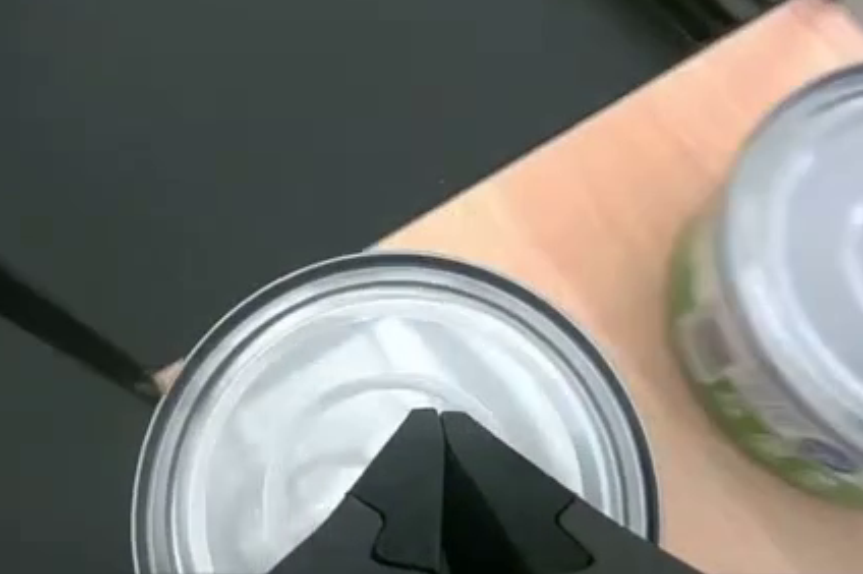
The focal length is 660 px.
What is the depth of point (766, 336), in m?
0.104
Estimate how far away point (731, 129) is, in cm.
15.2
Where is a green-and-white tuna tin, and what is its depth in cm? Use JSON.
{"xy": [851, 273], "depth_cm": 10.8}
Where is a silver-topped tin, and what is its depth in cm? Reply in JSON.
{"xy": [381, 334], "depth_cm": 11.5}
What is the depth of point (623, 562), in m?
0.061
